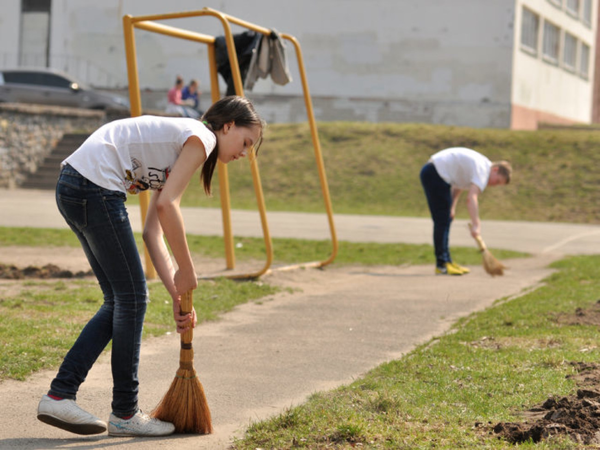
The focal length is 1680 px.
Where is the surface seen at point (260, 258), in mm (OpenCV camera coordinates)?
(-523, 442, 22060)

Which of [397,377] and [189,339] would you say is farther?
[397,377]

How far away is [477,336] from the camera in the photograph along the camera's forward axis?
12342 mm

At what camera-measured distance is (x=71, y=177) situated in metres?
7.32

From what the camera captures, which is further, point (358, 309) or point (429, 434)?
point (358, 309)

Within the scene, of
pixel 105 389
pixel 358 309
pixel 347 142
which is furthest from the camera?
pixel 347 142

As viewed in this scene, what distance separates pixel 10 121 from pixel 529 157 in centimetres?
1576

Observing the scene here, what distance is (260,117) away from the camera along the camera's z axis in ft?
25.5

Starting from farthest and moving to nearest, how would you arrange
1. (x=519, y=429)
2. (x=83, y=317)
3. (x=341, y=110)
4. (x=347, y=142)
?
(x=341, y=110) → (x=347, y=142) → (x=83, y=317) → (x=519, y=429)

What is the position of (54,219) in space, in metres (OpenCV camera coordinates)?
(-4.32, -0.09, 29.59)

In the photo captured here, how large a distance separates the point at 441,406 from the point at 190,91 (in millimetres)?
40518

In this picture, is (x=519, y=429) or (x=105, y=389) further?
(x=105, y=389)

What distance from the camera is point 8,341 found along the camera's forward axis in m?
10.9

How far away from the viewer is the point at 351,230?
31616 mm

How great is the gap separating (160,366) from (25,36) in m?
67.9

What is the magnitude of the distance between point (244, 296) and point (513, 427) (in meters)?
8.82

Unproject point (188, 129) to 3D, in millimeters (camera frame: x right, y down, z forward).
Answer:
(-482, -412, 7283)

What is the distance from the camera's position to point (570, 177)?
4678 cm

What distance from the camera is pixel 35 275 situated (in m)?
17.6

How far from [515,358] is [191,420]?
338 cm

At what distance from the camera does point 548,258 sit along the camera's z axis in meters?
24.8

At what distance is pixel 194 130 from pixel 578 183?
39.5 meters

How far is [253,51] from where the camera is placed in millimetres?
18479
